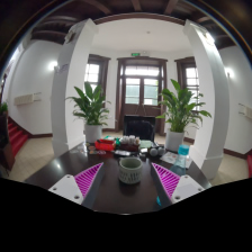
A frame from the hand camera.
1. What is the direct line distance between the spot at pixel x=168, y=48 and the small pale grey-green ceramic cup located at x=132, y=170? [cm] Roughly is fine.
Approximately 392 centimetres.
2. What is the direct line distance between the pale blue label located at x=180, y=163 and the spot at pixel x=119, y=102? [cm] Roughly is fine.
Approximately 355 centimetres.
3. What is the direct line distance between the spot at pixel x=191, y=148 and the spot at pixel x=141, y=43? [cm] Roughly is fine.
Approximately 340 centimetres.
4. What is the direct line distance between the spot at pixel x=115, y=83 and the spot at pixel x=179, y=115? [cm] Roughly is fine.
Approximately 322 centimetres.
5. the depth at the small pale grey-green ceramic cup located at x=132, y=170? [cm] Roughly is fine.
Depth: 36 centimetres.
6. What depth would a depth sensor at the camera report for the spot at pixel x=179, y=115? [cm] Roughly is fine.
It's roughly 74 centimetres from the lens.
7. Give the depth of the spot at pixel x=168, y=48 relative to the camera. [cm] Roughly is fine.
I'd estimate 246 centimetres.
